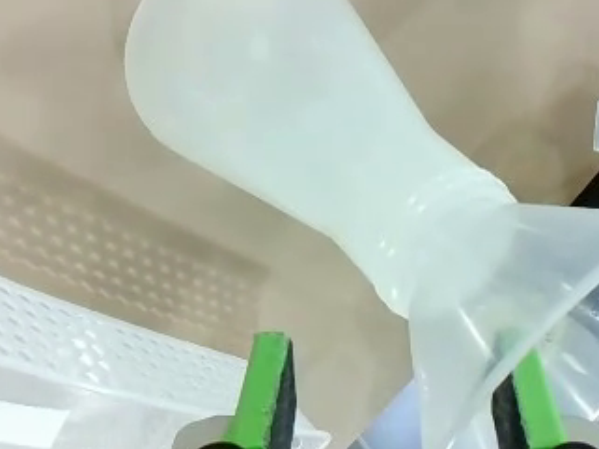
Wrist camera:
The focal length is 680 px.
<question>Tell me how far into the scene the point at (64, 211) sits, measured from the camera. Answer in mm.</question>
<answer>Somewhere near 310mm.</answer>
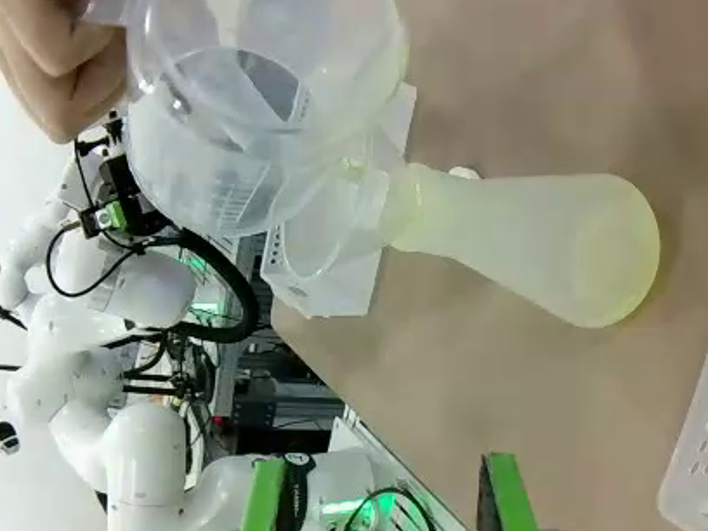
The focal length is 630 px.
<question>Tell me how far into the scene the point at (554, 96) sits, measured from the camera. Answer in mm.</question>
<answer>Somewhere near 487mm.</answer>
